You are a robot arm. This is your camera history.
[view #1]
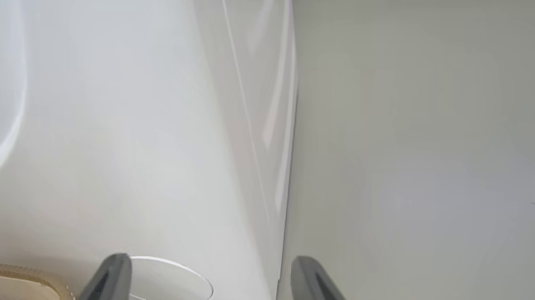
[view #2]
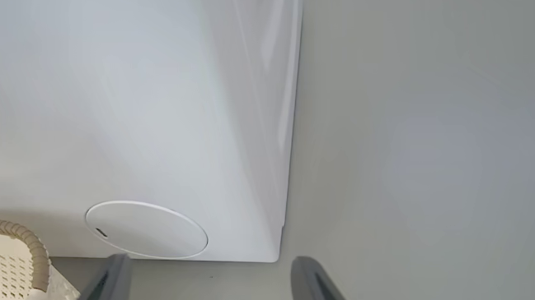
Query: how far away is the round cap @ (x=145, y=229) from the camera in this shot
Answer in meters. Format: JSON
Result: {"result_m": 0.341}
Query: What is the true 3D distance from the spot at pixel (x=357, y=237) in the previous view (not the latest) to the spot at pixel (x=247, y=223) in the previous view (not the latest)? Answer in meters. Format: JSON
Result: {"result_m": 0.218}
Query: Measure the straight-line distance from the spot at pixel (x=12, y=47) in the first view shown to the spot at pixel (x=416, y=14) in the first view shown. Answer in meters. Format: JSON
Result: {"result_m": 0.700}
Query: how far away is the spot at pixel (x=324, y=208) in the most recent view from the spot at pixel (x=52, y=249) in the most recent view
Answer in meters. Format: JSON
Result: {"result_m": 0.290}
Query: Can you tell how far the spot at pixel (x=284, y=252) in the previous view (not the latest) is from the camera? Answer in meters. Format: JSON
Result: {"result_m": 0.474}
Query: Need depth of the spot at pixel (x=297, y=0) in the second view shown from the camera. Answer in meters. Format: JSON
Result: {"result_m": 0.531}
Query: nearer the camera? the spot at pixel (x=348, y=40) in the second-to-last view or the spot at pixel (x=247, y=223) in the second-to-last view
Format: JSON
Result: {"result": "spot at pixel (x=247, y=223) in the second-to-last view"}
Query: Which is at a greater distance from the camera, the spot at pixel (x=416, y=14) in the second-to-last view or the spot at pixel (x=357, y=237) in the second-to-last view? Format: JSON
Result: {"result": "spot at pixel (x=416, y=14) in the second-to-last view"}
